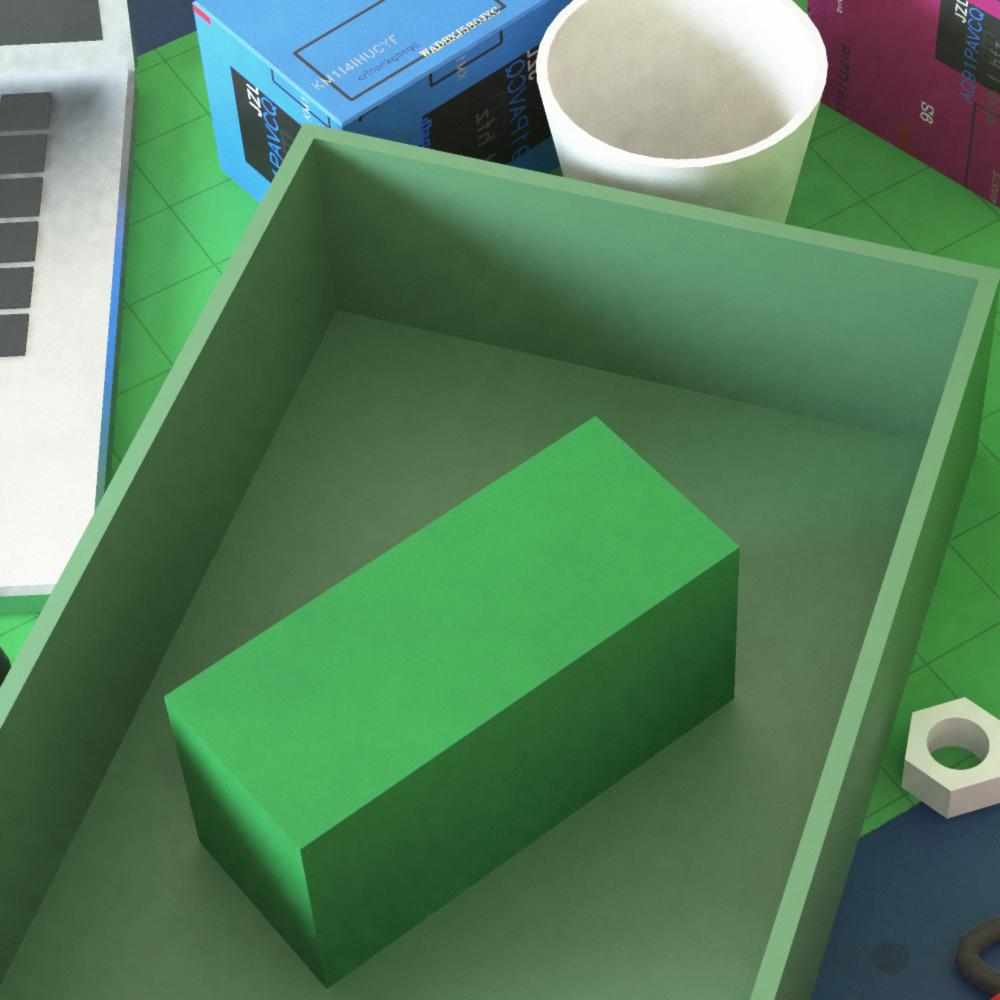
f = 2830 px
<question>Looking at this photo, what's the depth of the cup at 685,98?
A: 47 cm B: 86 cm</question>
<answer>B</answer>
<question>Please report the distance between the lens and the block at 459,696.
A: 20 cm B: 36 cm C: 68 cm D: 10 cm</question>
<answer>C</answer>
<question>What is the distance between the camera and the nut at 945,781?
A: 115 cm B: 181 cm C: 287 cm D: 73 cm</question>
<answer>D</answer>
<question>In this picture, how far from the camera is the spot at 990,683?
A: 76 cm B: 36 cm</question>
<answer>A</answer>
